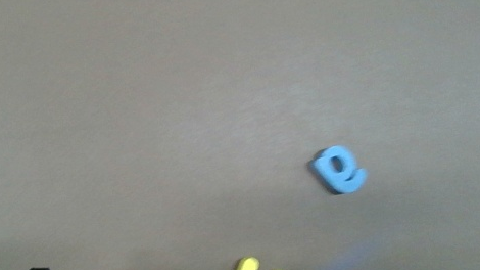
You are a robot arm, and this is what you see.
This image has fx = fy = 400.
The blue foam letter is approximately 0.03 m in width.
